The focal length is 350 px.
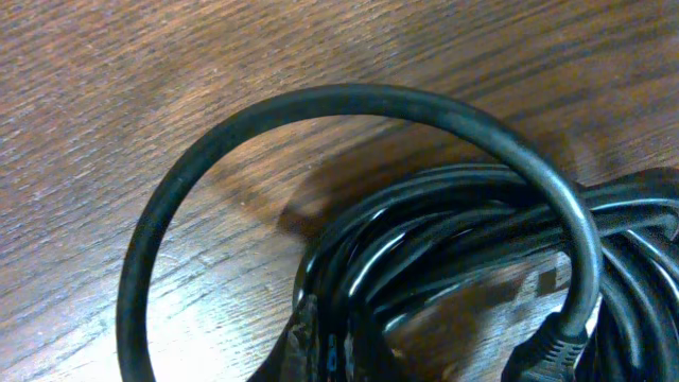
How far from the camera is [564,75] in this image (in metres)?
0.097

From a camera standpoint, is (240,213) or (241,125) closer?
(241,125)

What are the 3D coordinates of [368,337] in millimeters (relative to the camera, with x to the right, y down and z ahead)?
(6, 30, 71)

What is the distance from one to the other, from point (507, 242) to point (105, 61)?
11.0 centimetres

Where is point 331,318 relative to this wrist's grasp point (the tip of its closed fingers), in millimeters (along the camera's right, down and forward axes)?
(-1, 0, -4)

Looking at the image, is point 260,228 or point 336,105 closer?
point 336,105

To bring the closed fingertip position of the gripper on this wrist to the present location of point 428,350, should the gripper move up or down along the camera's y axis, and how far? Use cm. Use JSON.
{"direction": "down", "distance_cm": 2.1}

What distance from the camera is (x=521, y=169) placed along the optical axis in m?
0.071

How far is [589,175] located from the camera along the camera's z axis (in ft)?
0.353

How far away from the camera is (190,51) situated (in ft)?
0.275

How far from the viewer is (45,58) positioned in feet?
0.264

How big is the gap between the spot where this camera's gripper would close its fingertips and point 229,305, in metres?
0.035

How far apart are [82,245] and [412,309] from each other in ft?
0.311

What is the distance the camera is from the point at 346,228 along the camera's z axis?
0.093 m

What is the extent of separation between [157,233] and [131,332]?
0.028 metres

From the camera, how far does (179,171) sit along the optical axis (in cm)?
7.5

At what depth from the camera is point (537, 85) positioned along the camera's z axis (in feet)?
0.316

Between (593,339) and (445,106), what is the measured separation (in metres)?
0.091

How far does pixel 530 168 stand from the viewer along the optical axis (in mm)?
70

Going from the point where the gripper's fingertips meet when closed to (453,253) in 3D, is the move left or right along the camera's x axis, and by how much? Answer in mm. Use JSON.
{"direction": "right", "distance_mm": 31}

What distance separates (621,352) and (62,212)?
15.8 centimetres

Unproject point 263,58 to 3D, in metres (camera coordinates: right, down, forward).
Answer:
(-0.019, -0.033, 0.086)

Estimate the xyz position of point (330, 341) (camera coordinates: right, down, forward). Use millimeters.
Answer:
(-3, 38, 88)

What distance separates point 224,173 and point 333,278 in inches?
1.63
